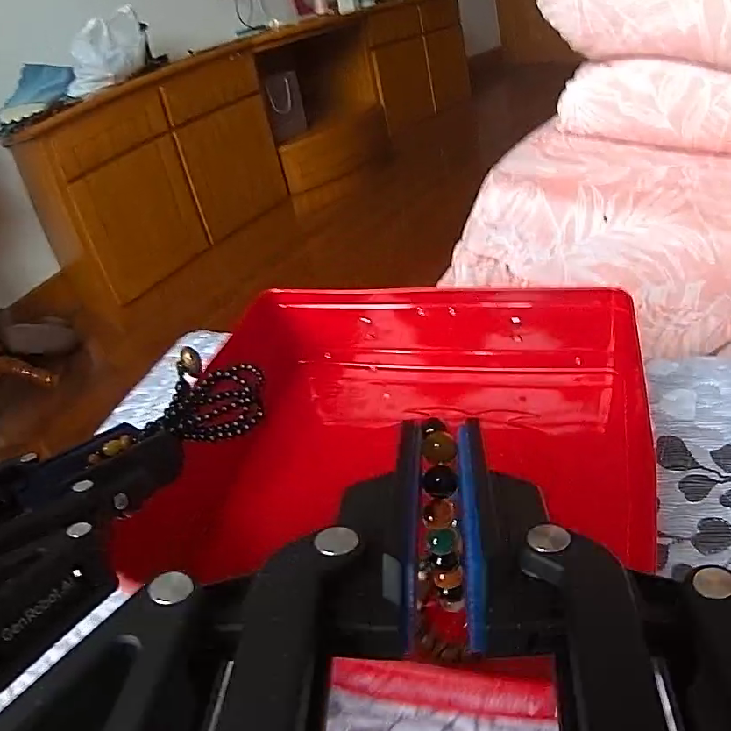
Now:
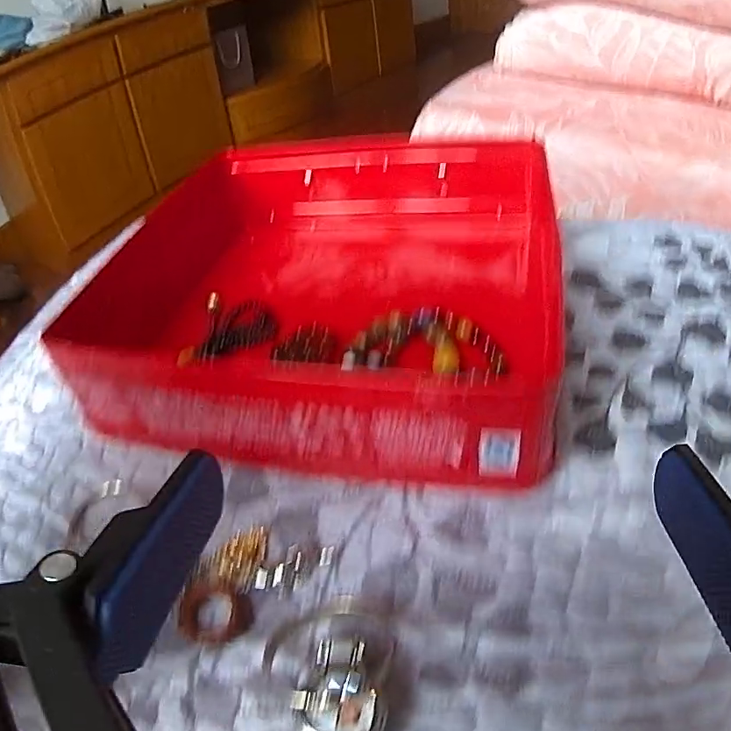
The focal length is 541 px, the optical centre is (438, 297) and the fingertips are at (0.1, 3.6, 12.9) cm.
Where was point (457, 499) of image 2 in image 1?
[530, 724]
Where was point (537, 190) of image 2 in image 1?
[623, 348]
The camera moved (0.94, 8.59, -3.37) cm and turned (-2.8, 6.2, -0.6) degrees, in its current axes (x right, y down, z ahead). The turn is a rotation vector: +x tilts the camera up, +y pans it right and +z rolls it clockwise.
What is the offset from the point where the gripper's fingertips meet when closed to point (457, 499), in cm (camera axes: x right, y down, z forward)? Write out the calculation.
Match in image 1: (530, 724)
Lens distortion: too large to triangulate
Depth by eye ≈ 21.8 cm
Right of the camera ≈ 0.8 cm
Down from the camera ≈ 8.5 cm
Offset = (right, down, depth) - fingertips = (0.8, 8.5, 21.8) - (0.1, 3.6, 12.9) = (0.7, 4.9, 8.9) cm
Between the fingers? no
